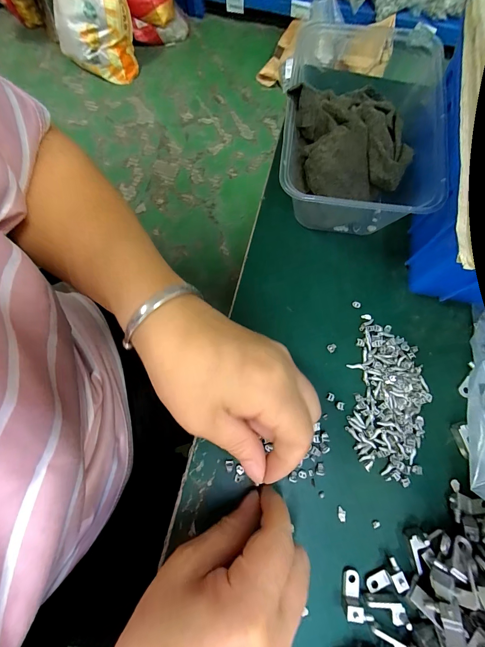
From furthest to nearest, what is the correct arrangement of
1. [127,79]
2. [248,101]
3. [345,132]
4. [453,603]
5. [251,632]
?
1. [127,79]
2. [248,101]
3. [345,132]
4. [453,603]
5. [251,632]

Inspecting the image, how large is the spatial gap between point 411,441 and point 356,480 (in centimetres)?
4.8

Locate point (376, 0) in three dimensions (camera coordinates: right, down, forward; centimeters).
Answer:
(47.1, -113.7, 102.7)

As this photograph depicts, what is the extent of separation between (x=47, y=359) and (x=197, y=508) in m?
0.14

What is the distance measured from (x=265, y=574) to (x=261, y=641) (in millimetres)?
22

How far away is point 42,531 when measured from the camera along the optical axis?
176 mm

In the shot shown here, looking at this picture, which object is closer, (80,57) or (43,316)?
(43,316)

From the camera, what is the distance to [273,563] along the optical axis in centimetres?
14.4

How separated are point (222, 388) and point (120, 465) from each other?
0.20 metres

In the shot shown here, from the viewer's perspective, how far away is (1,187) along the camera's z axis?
152mm

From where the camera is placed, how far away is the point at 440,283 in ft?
0.70

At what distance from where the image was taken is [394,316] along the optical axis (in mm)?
231

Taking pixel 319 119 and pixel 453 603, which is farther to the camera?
pixel 319 119

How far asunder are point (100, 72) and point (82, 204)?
1872mm

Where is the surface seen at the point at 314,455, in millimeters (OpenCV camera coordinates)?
(51, 93, 206)

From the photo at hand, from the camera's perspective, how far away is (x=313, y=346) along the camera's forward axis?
0.23 m

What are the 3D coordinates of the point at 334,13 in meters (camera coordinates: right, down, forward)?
(0.341, -1.151, 1.082)

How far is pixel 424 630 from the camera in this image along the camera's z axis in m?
0.18

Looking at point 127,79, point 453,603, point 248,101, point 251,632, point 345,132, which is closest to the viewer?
point 251,632

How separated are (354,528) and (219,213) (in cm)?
107.7

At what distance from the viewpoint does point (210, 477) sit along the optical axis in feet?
0.67

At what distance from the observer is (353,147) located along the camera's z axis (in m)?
0.21

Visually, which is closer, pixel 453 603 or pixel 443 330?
pixel 453 603
